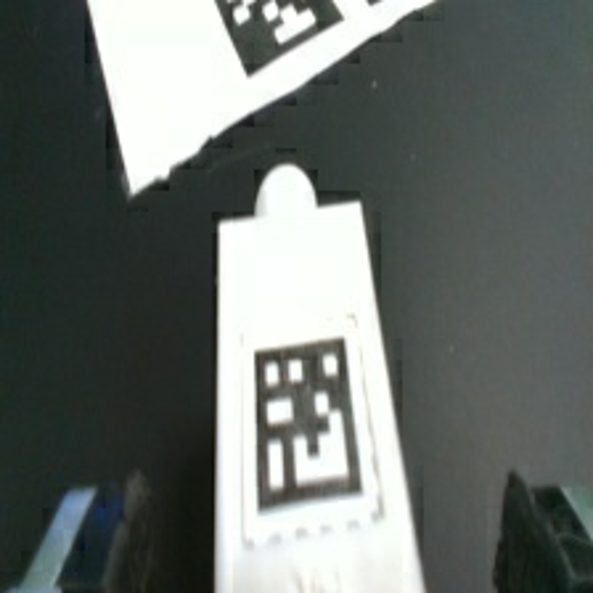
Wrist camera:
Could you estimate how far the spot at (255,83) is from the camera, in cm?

17.3cm

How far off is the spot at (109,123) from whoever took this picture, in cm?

16.7cm

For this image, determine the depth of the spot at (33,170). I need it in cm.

15.8cm

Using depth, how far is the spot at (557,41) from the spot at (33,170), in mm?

214mm

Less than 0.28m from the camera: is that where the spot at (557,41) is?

yes

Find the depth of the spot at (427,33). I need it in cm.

18.2cm

